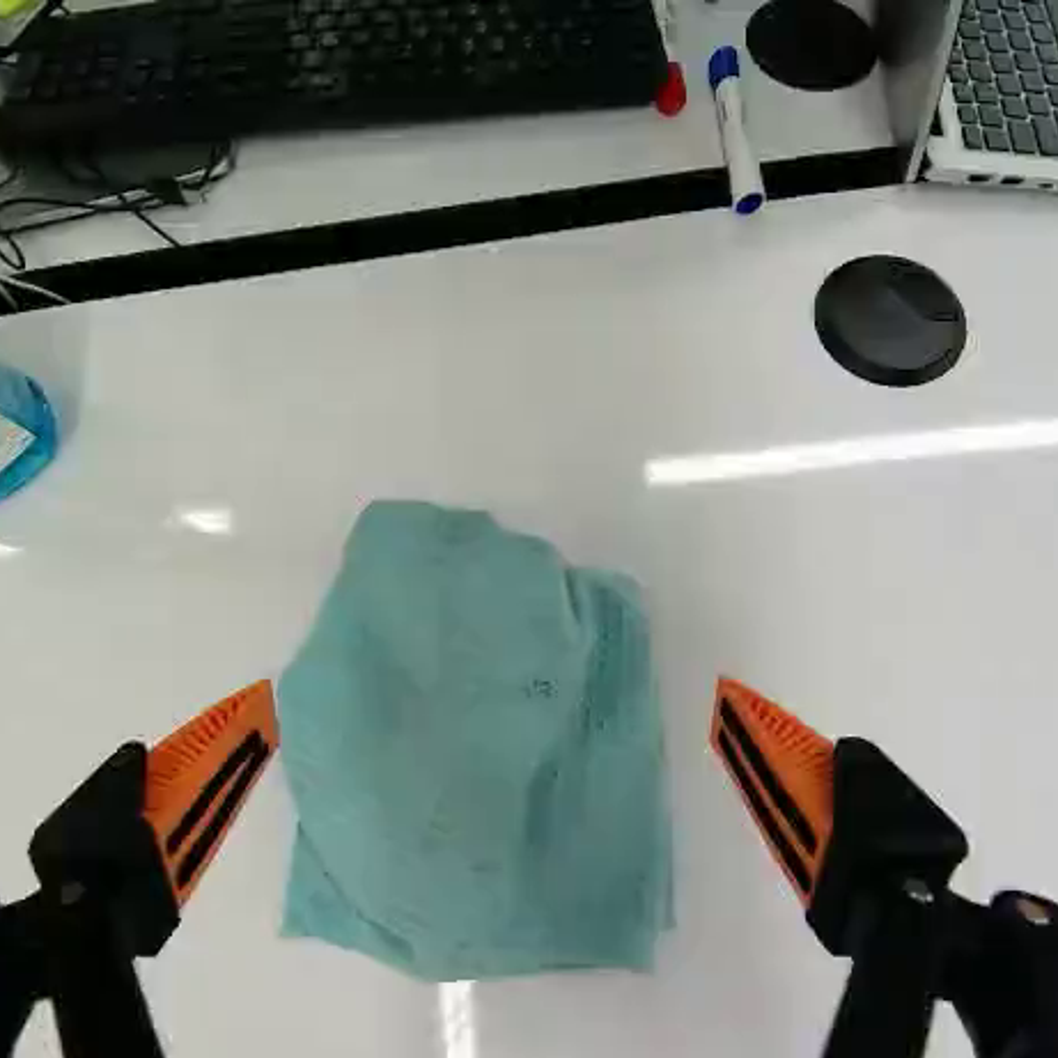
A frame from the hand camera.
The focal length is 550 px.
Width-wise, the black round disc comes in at 9.1 cm.
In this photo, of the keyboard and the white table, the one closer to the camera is the white table.
